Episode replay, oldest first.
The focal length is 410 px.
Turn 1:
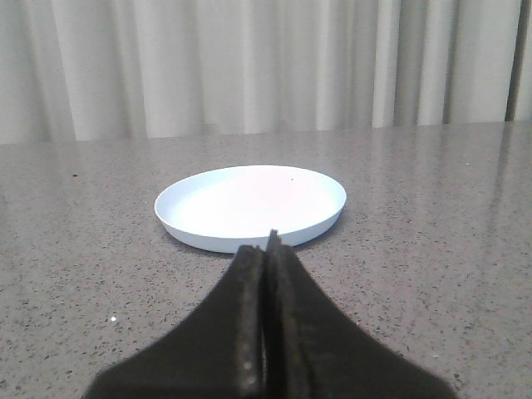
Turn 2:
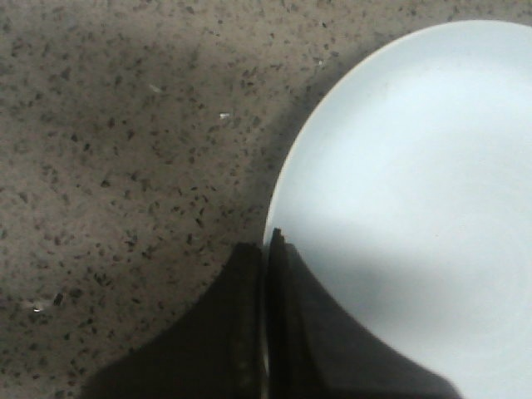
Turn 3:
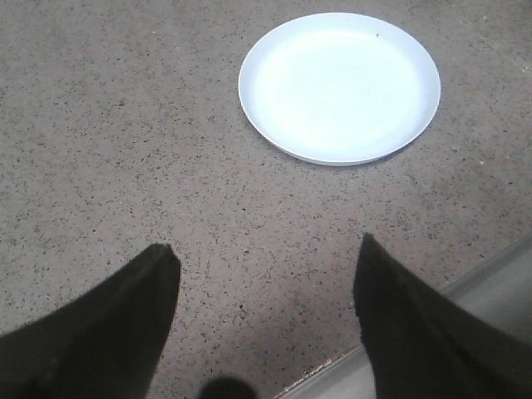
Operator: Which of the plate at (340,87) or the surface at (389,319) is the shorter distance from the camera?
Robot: the surface at (389,319)
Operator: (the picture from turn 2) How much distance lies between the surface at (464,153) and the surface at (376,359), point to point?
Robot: about 4.9 in
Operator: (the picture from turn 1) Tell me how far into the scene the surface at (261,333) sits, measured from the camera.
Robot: about 3.0 in
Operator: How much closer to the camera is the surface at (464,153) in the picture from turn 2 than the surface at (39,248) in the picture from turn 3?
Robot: 6.5 in
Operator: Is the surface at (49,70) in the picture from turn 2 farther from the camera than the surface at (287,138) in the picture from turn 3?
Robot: no
